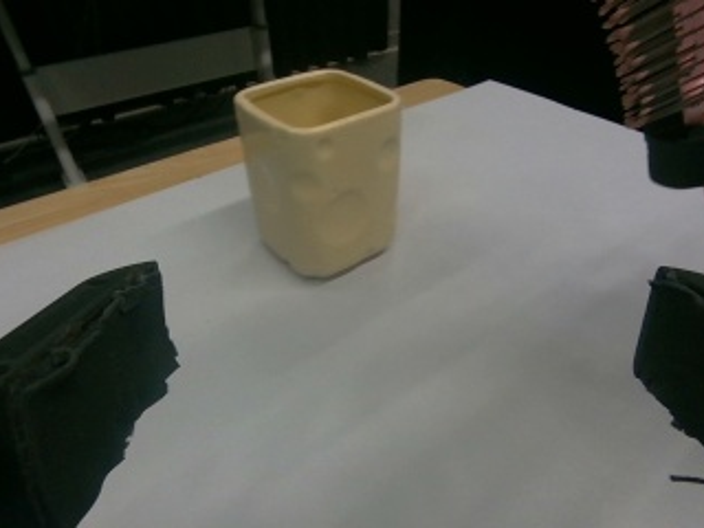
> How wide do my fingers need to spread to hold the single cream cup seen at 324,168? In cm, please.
Around 9.7 cm, I'd say.
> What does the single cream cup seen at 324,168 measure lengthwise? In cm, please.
around 13.6 cm
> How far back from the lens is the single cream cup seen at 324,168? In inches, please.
Estimated at 10.5 in.
